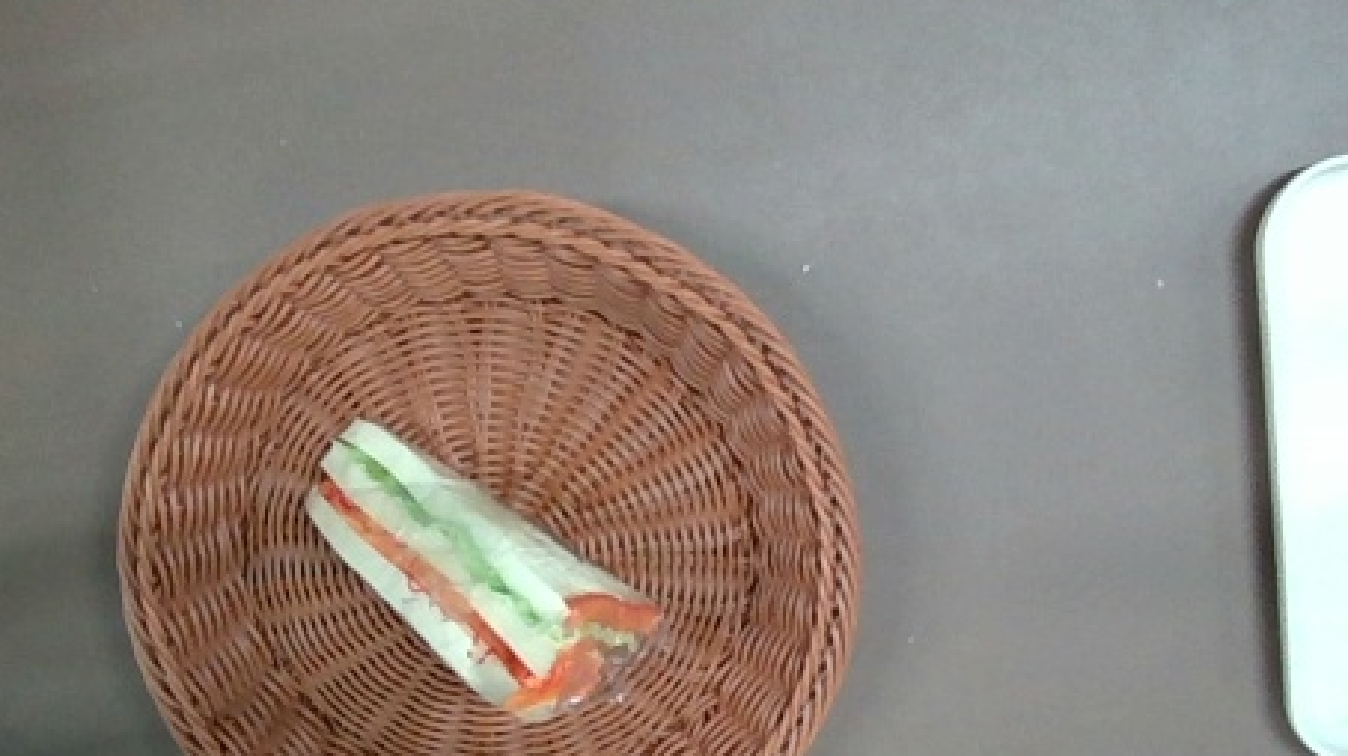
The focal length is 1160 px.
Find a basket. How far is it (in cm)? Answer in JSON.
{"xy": [242, 739], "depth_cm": 49.0}
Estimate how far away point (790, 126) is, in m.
0.474
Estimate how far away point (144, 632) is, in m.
0.469
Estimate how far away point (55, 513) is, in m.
0.512
